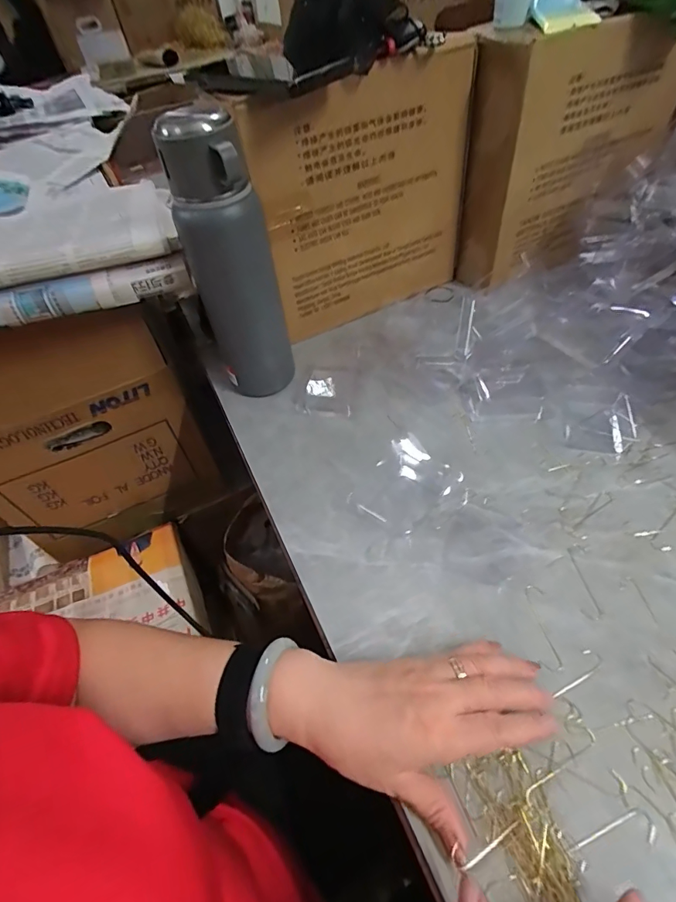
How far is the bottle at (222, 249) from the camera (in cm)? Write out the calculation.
Opposite edges: (186, 104), (269, 396)
Physical size: about 31.4 cm
Apparent size = sqrt((269 - 186)^2 + (396 - 104)^2) = 304 px
Focal length: about 440 px
Distance from the camera = focal length * physical size / apparent size = 440 * 31.4 / 304 = 45.4 cm
